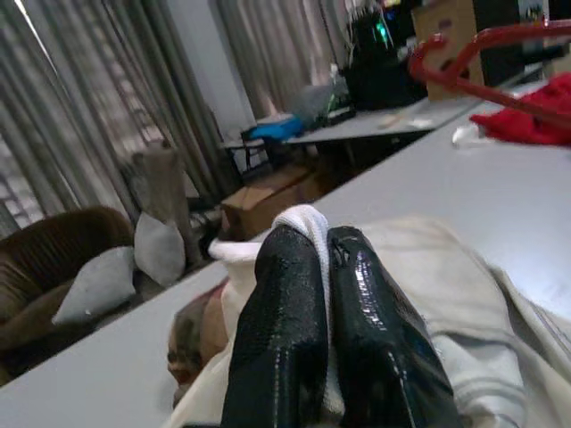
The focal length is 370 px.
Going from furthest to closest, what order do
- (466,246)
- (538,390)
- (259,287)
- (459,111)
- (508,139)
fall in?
(459,111), (508,139), (466,246), (538,390), (259,287)

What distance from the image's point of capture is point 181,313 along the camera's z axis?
326mm

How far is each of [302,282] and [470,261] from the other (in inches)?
12.52

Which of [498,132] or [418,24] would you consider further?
[418,24]

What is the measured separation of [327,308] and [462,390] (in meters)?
0.194

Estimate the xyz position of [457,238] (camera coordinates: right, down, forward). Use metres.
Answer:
(0.173, 0.025, 0.375)

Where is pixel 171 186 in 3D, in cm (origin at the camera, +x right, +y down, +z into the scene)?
(-41.2, -9.7, 127.0)

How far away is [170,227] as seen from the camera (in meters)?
1.249

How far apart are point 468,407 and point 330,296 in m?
0.192

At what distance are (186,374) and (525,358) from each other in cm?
27.3

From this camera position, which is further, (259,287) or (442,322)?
(442,322)

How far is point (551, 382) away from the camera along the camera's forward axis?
247 millimetres

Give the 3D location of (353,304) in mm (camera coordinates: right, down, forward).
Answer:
(11, 16, 65)

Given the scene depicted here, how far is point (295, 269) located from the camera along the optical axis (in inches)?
2.79

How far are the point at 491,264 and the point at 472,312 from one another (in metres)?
0.161

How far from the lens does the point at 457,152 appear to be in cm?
76.1

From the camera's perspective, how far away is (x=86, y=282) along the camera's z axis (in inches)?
44.15

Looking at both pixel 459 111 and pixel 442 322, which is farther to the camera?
pixel 459 111

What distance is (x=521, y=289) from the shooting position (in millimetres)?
357

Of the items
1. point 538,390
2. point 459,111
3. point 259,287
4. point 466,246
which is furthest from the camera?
point 459,111

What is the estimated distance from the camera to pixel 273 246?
8.1cm

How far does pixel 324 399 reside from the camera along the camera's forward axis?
0.062 metres

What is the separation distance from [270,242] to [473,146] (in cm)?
79.8
